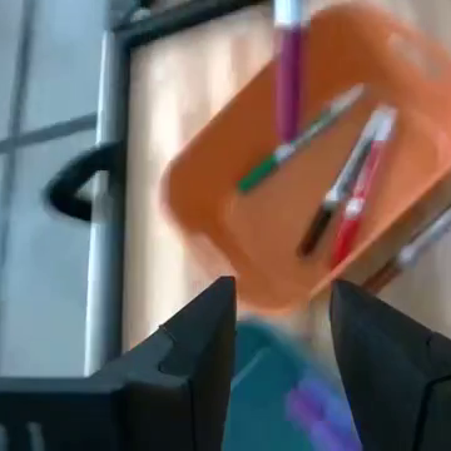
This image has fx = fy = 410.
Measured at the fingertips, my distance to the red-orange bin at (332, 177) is 24.6 cm.
